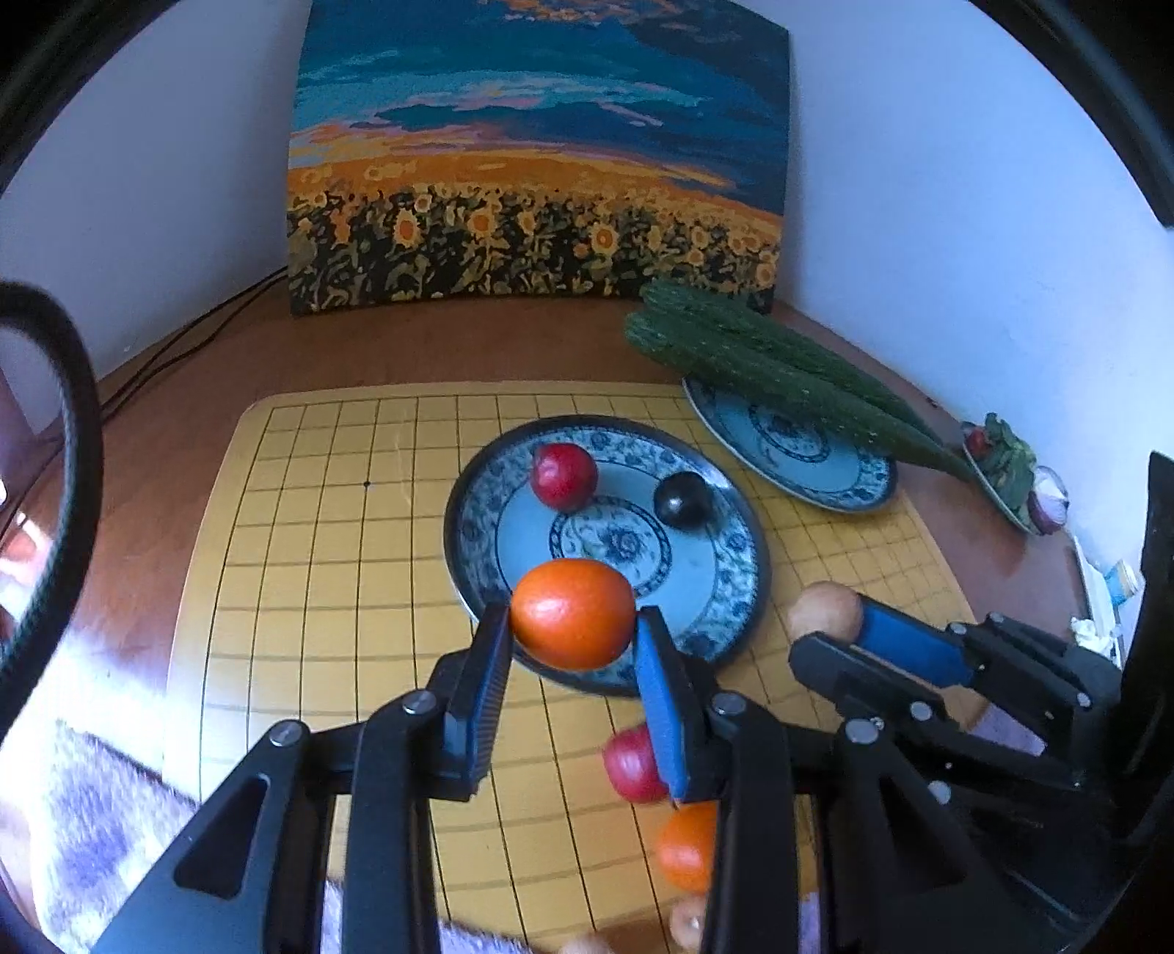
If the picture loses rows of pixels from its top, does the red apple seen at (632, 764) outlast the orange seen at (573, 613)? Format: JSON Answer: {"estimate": "yes"}
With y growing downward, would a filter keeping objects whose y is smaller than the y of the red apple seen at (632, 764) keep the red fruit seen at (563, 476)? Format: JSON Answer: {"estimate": "yes"}
